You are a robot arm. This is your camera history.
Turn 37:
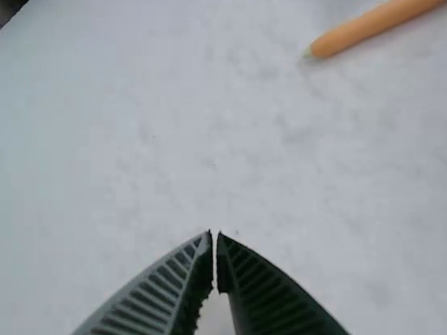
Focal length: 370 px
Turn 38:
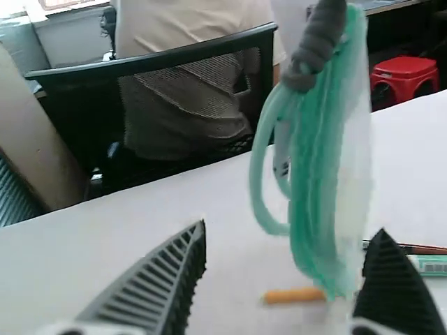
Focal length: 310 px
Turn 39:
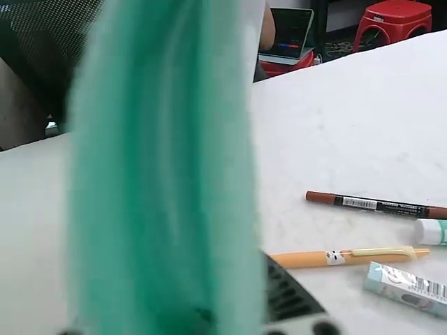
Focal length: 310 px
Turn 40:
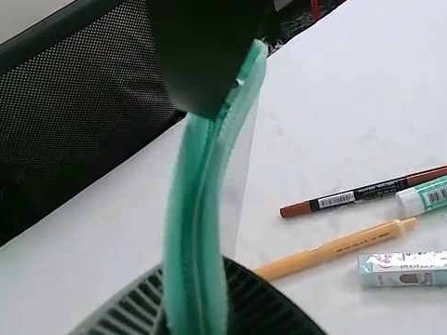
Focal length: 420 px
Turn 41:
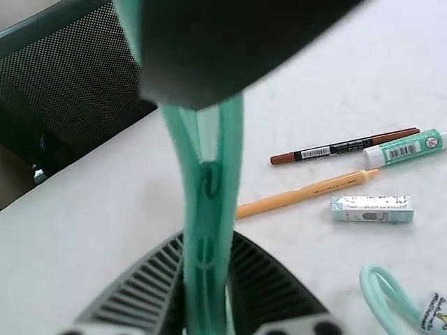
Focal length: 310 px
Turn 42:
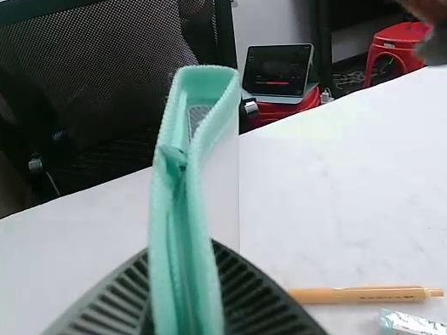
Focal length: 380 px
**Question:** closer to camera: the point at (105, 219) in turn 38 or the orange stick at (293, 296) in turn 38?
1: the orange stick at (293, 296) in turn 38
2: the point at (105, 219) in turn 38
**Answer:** 1

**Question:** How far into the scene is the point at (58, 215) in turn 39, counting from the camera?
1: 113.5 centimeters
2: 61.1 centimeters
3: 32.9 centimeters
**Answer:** 3

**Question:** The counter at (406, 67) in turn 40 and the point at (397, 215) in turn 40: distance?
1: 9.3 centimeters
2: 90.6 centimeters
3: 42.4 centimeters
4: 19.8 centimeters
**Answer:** 4

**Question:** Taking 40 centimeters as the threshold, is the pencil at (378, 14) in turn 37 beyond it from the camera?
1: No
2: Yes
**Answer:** 1

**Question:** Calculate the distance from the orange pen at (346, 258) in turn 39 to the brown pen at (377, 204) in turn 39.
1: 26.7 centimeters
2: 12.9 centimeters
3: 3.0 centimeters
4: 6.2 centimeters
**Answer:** 4

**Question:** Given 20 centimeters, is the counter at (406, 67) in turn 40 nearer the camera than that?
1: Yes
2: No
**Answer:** 2

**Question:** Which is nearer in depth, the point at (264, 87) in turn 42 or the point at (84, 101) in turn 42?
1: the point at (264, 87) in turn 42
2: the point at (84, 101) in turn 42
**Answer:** 2

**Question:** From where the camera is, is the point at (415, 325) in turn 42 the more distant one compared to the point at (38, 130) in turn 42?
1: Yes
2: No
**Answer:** 2

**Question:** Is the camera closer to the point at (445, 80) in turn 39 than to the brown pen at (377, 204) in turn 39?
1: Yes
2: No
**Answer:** 2

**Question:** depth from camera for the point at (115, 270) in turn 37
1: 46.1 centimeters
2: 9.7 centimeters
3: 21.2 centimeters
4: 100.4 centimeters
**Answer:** 3

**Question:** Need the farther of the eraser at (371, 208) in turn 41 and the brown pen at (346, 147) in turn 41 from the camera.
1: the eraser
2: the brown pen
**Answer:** 2

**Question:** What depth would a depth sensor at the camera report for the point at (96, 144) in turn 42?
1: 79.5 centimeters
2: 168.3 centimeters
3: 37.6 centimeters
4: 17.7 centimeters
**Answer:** 1

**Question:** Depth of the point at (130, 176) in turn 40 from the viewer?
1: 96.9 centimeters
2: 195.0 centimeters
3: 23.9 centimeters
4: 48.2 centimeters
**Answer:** 4

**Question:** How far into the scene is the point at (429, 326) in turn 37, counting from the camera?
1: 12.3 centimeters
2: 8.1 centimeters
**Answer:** 1

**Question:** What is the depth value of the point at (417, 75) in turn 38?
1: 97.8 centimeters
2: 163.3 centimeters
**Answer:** 2

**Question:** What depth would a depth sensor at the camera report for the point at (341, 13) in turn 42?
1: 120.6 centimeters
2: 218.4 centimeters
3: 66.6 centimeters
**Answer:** 2

